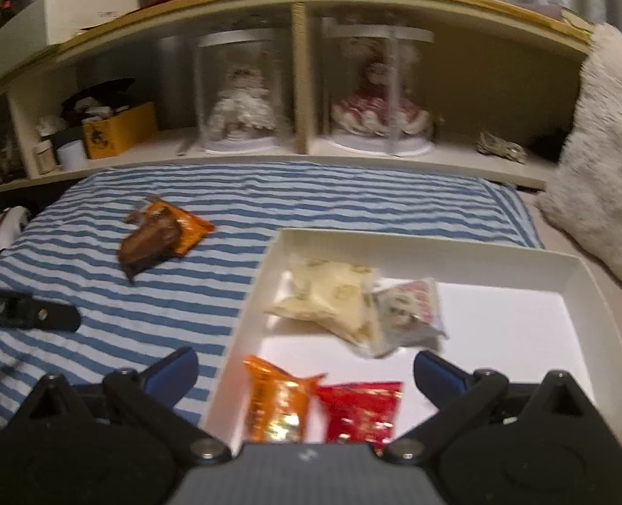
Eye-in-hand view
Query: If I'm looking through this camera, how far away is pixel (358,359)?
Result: Approximately 25.5 cm
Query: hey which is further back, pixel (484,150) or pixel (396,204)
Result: Pixel (484,150)
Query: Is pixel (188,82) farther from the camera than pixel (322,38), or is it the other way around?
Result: Pixel (188,82)
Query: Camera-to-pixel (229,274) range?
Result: Approximately 33.2 cm
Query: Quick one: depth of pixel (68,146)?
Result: Approximately 59.7 cm
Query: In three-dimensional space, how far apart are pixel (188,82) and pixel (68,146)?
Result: Approximately 34.2 cm
